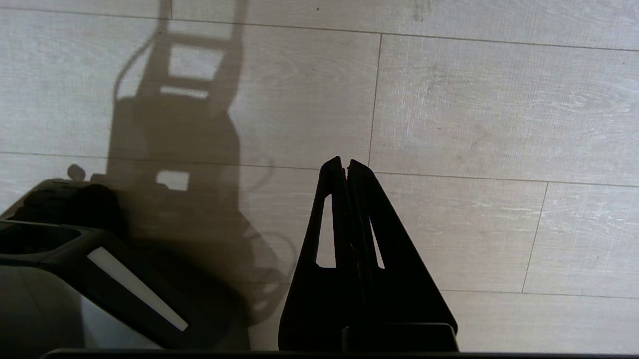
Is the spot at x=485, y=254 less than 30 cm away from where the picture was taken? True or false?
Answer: false
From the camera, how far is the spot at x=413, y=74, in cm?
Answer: 46.5 cm
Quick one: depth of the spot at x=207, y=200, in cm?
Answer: 50.7 cm
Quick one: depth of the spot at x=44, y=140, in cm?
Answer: 47.9 cm
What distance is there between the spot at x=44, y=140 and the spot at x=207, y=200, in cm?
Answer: 25.4 cm
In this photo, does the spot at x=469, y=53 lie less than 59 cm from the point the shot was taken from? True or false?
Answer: true
